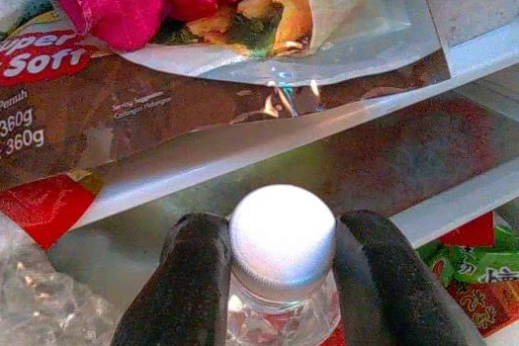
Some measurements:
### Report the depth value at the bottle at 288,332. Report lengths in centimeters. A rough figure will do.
Roughly 13 centimeters from the viewpoint.

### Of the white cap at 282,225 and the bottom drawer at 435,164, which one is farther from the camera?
The more distant is the bottom drawer.

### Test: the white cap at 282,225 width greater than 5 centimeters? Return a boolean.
False

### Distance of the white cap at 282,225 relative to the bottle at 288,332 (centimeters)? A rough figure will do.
Just about 5 centimeters.

